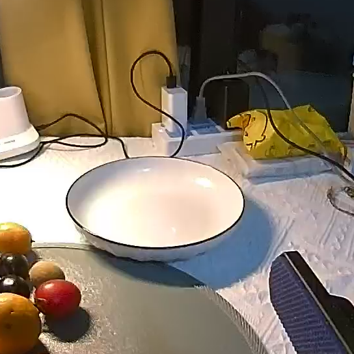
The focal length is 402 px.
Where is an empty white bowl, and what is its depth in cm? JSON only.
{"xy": [155, 202], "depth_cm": 43.1}
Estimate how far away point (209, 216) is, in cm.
40.1
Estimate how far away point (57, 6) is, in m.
0.52
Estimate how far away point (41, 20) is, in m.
0.53
